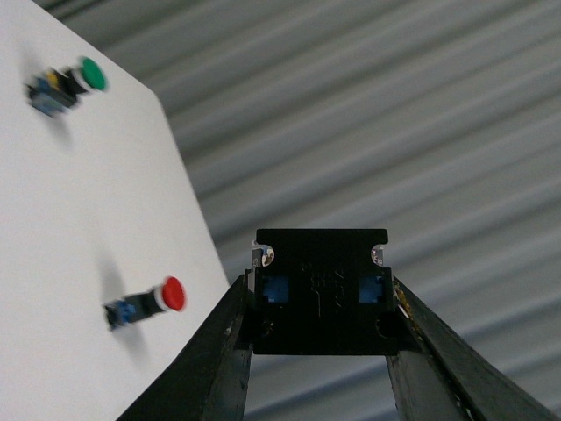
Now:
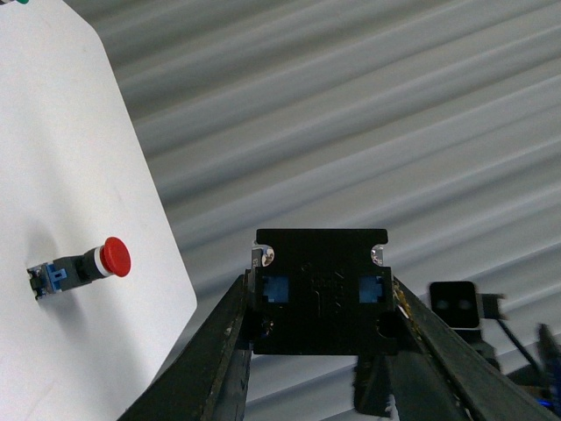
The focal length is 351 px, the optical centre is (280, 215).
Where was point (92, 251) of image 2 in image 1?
[153, 288]
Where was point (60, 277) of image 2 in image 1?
[129, 312]
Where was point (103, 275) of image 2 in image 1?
[163, 310]
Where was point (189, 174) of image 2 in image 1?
[238, 214]
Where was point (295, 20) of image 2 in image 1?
[331, 64]
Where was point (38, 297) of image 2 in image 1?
[112, 329]
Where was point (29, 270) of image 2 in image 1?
[104, 305]
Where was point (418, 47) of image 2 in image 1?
[455, 77]
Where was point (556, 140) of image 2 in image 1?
out of view
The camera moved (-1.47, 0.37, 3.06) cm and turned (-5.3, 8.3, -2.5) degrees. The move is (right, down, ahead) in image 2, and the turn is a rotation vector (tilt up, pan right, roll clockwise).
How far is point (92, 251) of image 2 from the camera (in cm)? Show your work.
In image 1: (153, 288)
Lens distortion: small
Without the rotation = (153, 288) rotated by (5.3, -8.3, 2.5) degrees = (92, 251)
Shift in x = 92 - 92 = 0 px, too small to triangulate
Estimated depth ≈ 28.9 cm
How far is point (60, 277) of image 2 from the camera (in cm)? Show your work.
In image 1: (129, 312)
Lens distortion: small
Without the rotation = (129, 312) rotated by (5.3, -8.3, 2.5) degrees = (65, 276)
Shift in x = 65 - 60 = 5 px, too small to triangulate
Estimated depth ≈ 28.3 cm
